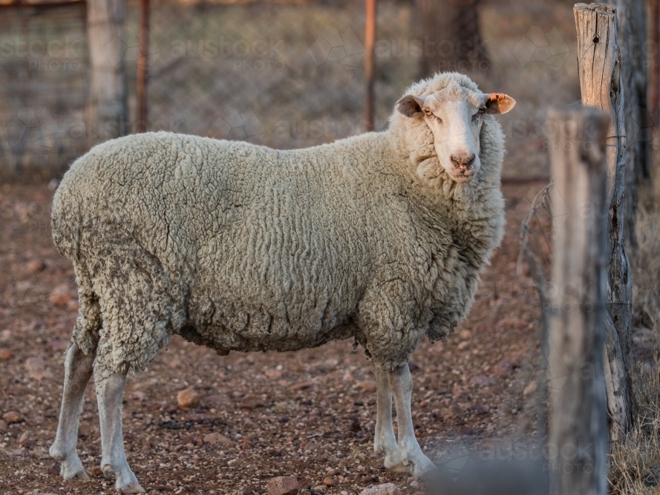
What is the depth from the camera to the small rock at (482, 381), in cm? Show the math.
Edges: (469, 381), (496, 381)
Real span across the view ~ 16.5 cm
Span in the image = 496 - 469 = 27 px
Focal length ~ 1590 px
Depth = focal length * real span / span in the image = 1590 * 16.5 / 27 = 971.7 cm
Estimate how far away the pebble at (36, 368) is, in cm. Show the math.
Edges: (37, 356), (37, 380)
Real span across the view ~ 15.2 cm
Span in the image = 380 - 356 = 24 px
Depth = focal length * real span / span in the image = 1590 * 15.2 / 24 = 1007.0 cm
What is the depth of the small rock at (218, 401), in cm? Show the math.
Edges: (202, 400), (231, 400)
Real span across the view ~ 17.9 cm
Span in the image = 231 - 202 = 29 px
Depth = focal length * real span / span in the image = 1590 * 17.9 / 29 = 981.4 cm
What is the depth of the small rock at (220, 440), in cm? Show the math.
Edges: (202, 439), (233, 442)
Real span across the view ~ 16.6 cm
Span in the image = sqrt((233 - 202)**2 + (442 - 439)**2) = 31 px
Depth = focal length * real span / span in the image = 1590 * 16.6 / 31 = 851.4 cm
